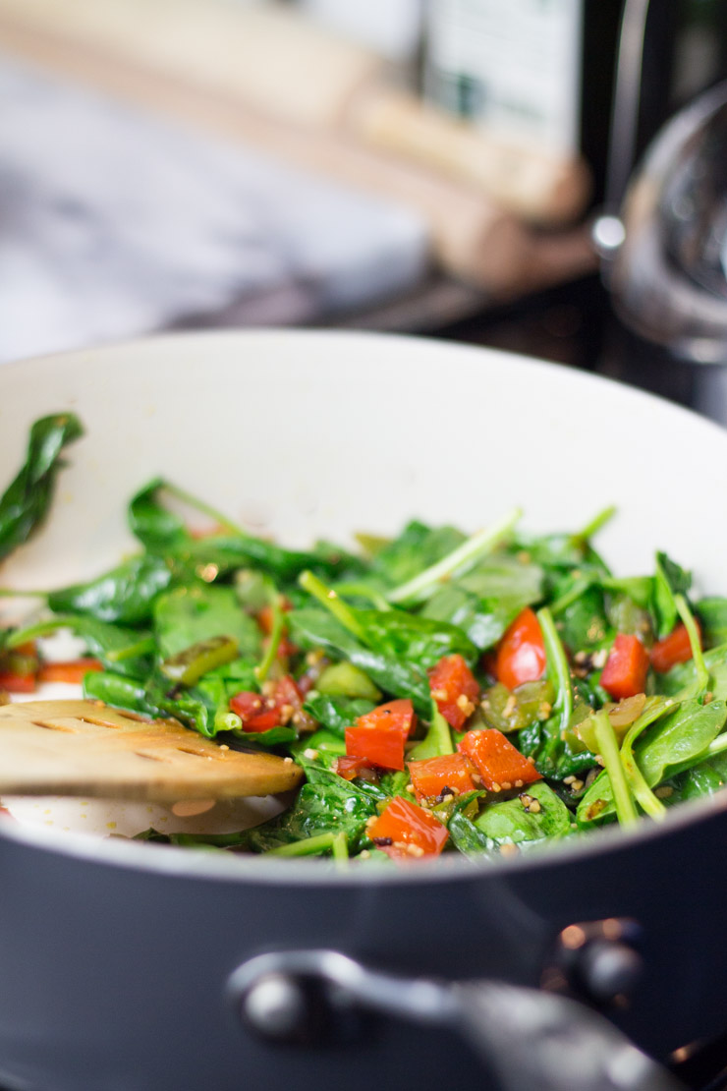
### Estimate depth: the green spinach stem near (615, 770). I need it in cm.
Measured from the camera, the green spinach stem near (615, 770) is 42.6 cm away.

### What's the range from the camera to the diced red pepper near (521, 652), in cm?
The diced red pepper near (521, 652) sits 48.3 cm from the camera.

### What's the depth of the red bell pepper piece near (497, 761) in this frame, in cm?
Relative to the camera, the red bell pepper piece near (497, 761) sits at a depth of 44.2 cm.

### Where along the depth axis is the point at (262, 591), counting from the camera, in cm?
In this image, the depth of the point at (262, 591) is roughly 53.3 cm.

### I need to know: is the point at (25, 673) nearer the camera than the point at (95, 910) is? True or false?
False.

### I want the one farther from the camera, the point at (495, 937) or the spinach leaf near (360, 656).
Measured from the camera, the farther of the point at (495, 937) and the spinach leaf near (360, 656) is the spinach leaf near (360, 656).

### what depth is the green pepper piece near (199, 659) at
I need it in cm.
Along the camera's viewing axis, the green pepper piece near (199, 659) is 48.9 cm out.

